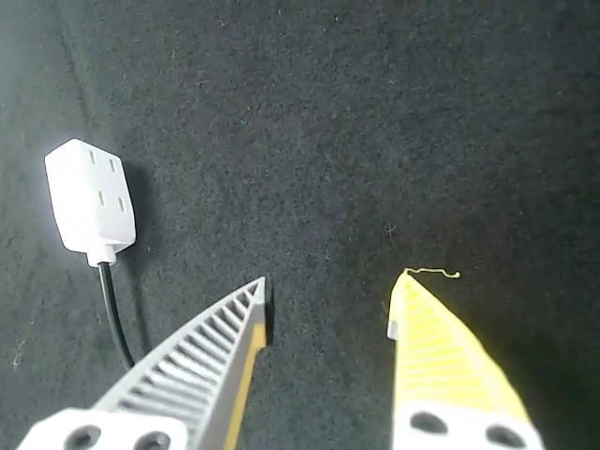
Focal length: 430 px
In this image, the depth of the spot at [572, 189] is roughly 0.137 m.
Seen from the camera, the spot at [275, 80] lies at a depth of 0.194 m.
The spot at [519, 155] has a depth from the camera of 0.146 m.
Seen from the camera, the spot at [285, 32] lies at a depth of 0.198 m.
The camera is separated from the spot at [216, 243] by 0.187 m.
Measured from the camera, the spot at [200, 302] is 0.184 m away.
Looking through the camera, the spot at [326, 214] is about 0.169 m away.
